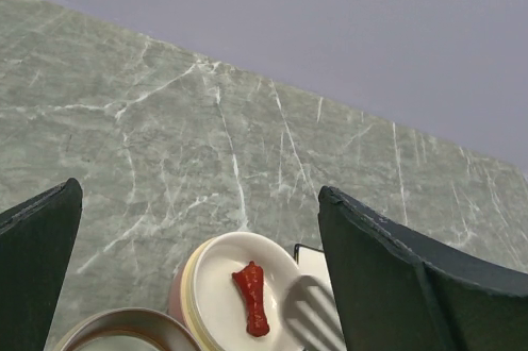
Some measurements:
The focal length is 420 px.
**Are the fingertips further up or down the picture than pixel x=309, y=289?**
up

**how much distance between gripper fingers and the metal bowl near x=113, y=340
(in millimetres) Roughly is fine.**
211

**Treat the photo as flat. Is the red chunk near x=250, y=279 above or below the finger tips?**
below

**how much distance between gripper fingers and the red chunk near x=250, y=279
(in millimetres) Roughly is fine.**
241

